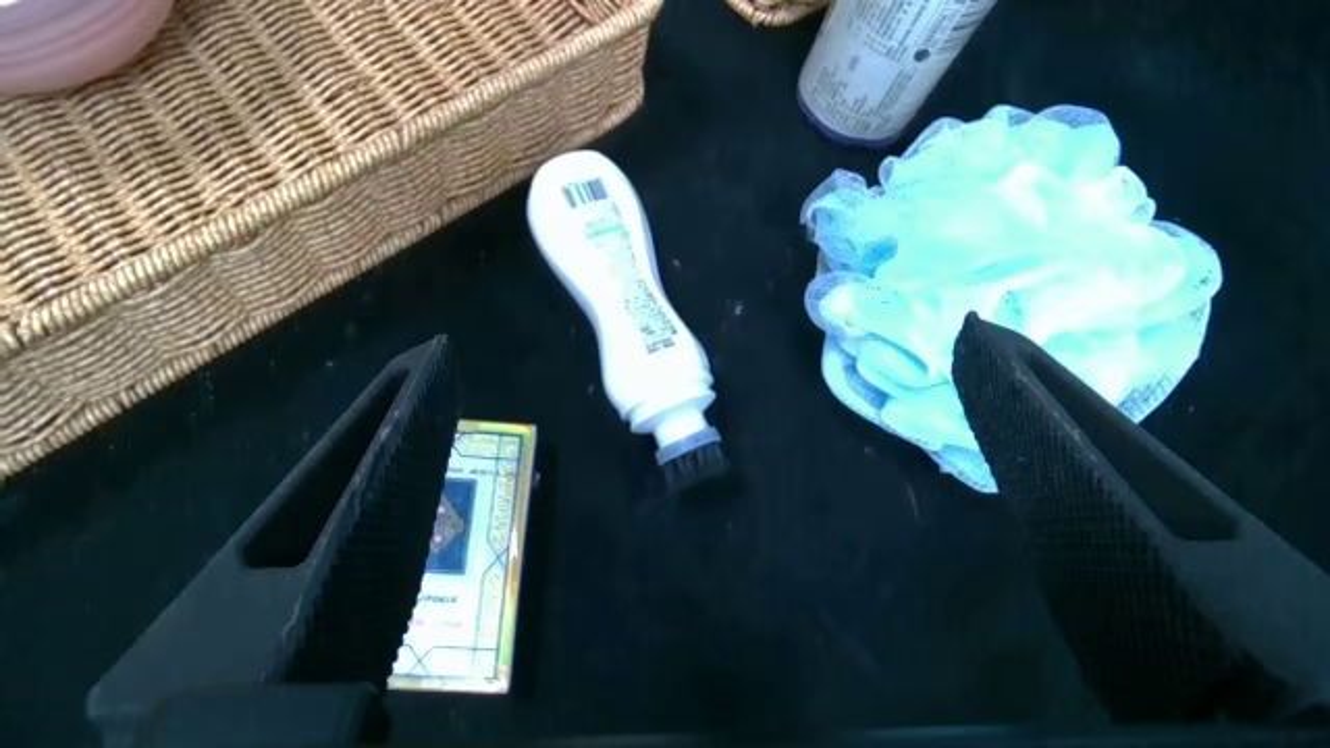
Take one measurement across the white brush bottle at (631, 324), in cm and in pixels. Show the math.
Physical span ≈ 13.7 cm
Opposite edges: (559, 155), (687, 453)
Apparent span = √((687 − 559)² + (453 − 155)²) = 324 px
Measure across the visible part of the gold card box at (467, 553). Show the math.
Physical span ≈ 9.6 cm
Opposite edges: (449, 693), (484, 421)
Apparent span = √((484 − 449)² + (693 − 421)²) = 274 px
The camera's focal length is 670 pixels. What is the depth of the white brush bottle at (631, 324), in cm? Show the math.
Depth = focal length × physical span ÷ apparent span = 670 × 13.7 ÷ 324 = 28.3 cm
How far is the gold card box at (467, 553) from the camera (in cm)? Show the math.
Depth = focal length × physical span ÷ apparent span = 670 × 9.6 ÷ 274 = 23.5 cm
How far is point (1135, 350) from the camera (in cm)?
22.7
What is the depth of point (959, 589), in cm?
27.8
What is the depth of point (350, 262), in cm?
28.1
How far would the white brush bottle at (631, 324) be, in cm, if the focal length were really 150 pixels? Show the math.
Depth = focal length × physical span ÷ apparent span = 150 × 13.7 ÷ 324 = 6.3 cm
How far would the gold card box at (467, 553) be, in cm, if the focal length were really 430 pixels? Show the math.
Depth = focal length × physical span ÷ apparent span = 430 × 9.6 ÷ 274 = 15.1 cm
